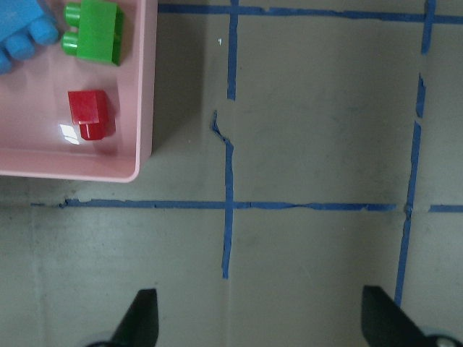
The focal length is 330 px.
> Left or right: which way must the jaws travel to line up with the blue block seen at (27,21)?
Looks like left.
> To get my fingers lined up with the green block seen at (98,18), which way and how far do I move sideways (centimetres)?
Maybe 15.8 cm left.
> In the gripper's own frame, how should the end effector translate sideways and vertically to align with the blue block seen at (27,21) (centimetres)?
To center the blue block seen at (27,21) on the tool axis, the gripper moves 23.2 cm left and 20.3 cm up.
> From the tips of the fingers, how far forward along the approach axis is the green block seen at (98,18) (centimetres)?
Roughly 22.1 cm ahead of the tips.
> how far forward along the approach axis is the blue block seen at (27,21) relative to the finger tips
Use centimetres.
About 21.5 cm, forward only.
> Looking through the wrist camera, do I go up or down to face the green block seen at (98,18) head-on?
Head up to aim at the green block seen at (98,18).
